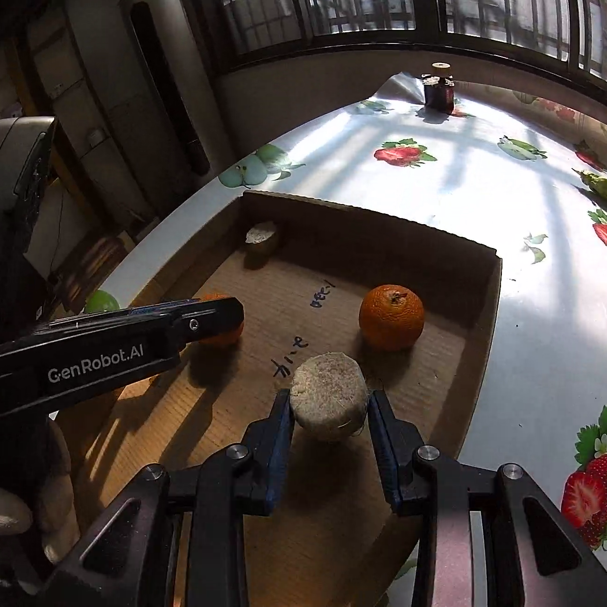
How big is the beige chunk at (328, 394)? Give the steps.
Physical size ~ 3.5 cm
Edges: (317, 356), (341, 438)
Size in pixels = sqrt((341 - 317)**2 + (438 - 356)**2) = 85 px
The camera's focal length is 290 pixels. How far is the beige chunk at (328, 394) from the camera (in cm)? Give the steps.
Distance = focal length * physical size / size in pixels = 290 * 3.5 / 85 = 11.9 cm
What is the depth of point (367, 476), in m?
0.123
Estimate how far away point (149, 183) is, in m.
1.429
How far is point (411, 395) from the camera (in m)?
0.142
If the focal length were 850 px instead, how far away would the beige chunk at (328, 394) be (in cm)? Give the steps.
Distance = focal length * physical size / size in pixels = 850 * 3.5 / 85 = 35.0 cm
